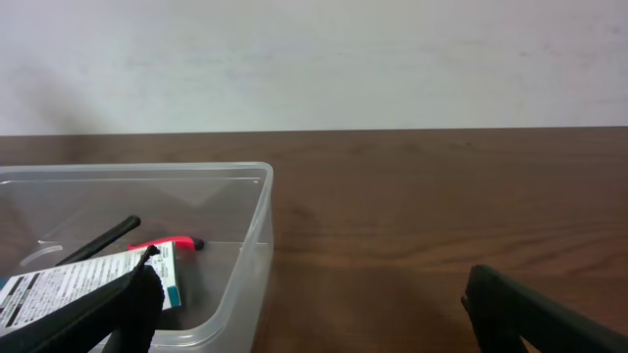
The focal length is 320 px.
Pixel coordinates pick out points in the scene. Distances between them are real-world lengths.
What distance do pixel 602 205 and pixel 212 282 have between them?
1.510 ft

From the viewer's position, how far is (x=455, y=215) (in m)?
0.379

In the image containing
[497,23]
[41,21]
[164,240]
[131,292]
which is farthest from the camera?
[41,21]

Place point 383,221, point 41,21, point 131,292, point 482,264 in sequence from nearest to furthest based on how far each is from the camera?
point 131,292 < point 482,264 < point 383,221 < point 41,21

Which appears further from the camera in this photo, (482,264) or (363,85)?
(363,85)

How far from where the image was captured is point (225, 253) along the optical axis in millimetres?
345

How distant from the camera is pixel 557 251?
320mm

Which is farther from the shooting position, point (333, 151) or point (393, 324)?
point (333, 151)

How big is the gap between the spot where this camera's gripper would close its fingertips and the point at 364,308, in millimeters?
205

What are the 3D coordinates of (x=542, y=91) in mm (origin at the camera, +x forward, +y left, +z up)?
(542, -397, 144)

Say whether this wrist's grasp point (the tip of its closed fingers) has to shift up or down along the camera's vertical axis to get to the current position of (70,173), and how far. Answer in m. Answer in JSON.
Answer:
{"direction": "up", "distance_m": 0.037}

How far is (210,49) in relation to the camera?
566 mm

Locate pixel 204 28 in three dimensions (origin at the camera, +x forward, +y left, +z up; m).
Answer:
(0.549, 0.185, 0.254)

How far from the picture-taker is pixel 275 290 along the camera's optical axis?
0.982 ft

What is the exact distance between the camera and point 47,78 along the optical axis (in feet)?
2.086

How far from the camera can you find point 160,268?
275 mm

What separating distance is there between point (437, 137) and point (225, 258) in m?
0.419

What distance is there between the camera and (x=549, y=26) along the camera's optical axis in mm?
493

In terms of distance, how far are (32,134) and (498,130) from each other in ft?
3.159

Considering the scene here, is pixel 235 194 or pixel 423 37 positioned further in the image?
pixel 423 37

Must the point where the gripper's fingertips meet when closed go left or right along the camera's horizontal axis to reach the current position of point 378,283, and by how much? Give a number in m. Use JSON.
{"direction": "right", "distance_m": 0.063}

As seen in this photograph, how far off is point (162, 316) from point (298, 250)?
0.141 metres

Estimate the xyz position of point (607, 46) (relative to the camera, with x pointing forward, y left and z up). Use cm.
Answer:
(49.8, -46.7, 20.3)

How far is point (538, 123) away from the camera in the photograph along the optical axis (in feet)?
1.870

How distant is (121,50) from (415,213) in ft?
1.934

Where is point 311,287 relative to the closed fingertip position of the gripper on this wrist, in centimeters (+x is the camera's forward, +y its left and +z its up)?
(20.5, -0.1, -7.1)

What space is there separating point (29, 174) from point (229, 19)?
0.368 metres
